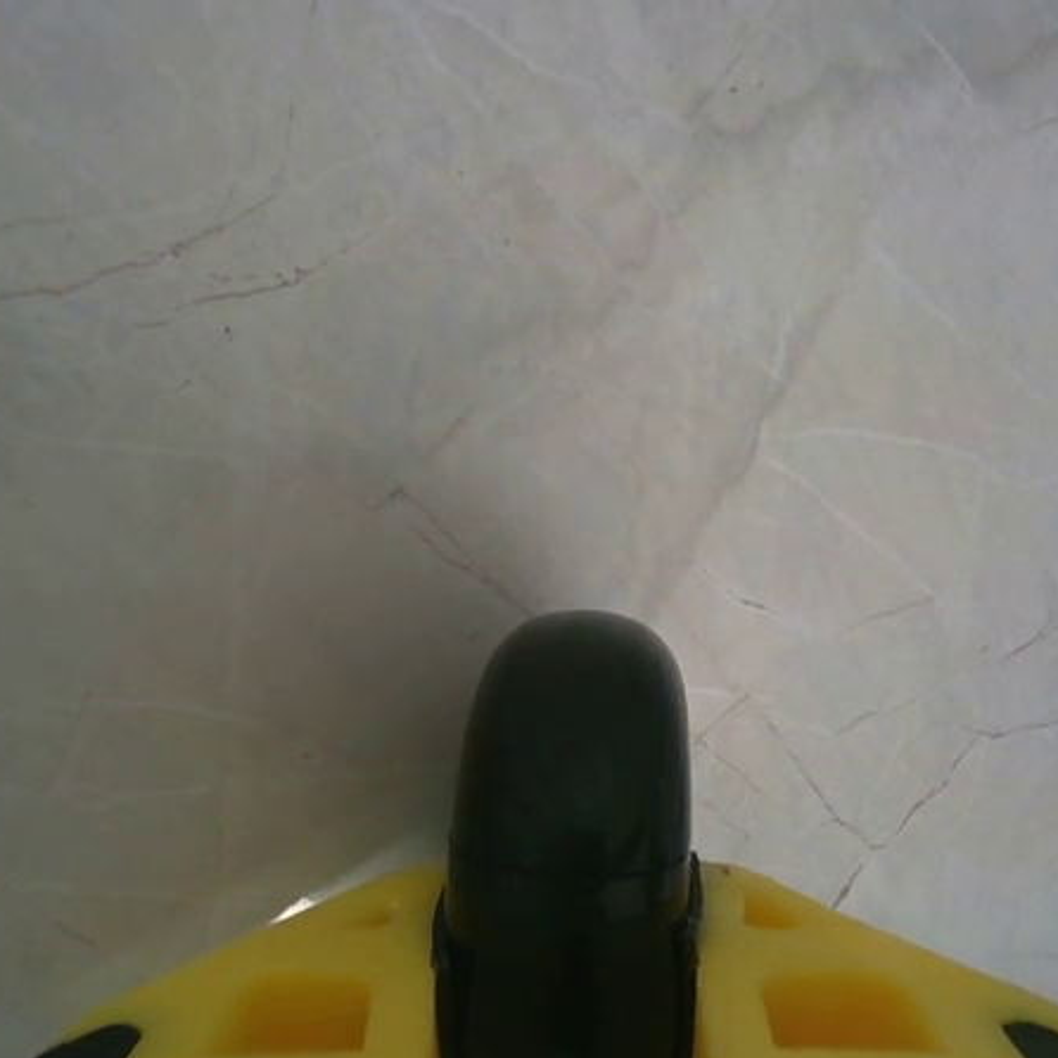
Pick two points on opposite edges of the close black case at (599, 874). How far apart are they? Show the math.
Actual size ≈ 2.0 cm
Edge pixels: (449, 856), (697, 886)
Size in the image = √((697 − 449)² + (886 − 856)²) = 250 px
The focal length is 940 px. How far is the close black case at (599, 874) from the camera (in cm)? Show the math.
Distance = focal length × actual size ÷ size in the image = 940 × 2.0 ÷ 250 = 7.5 cm
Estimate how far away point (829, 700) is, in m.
0.151
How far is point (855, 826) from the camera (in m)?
0.161
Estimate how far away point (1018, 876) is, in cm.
20.2
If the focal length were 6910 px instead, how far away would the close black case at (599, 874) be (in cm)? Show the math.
Distance = focal length × actual size ÷ size in the image = 6910 × 2.0 ÷ 250 = 55.3 cm
